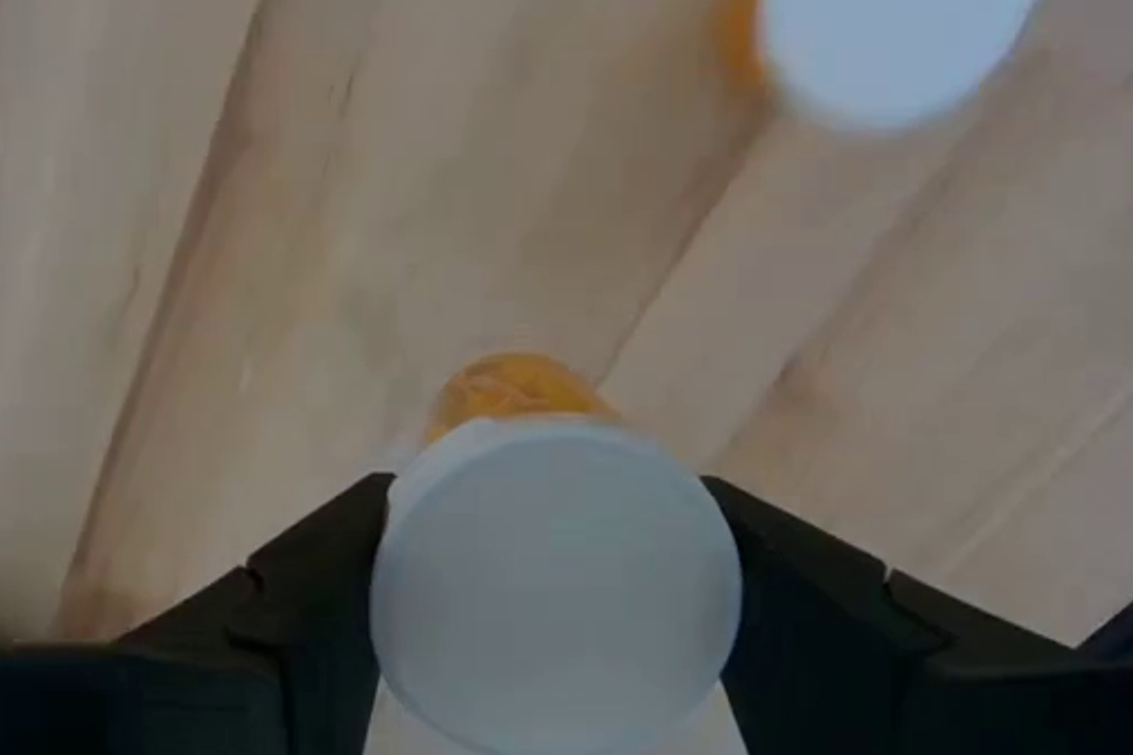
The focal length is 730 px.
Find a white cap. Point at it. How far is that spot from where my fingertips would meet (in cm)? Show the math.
Where the fingertips would meet: pixel (551, 513), depth ≈ 11.0 cm
White cap: pixel (883, 45), depth ≈ 12.5 cm
Ahead = object depth − fingertip depth = 12.5 − 11.0 = 1.5 cm
Right of the fingertips ≈ 6.0 cm
Down from the fingertips ≈ -7.9 cm
Straight-line distance = √(ahead² + right² + down²) = √(1.5² + 6.0² + (-7.9)²) = 10.0 cm
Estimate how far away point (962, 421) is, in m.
0.220
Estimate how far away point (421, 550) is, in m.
0.080
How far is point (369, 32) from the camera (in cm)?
18.7
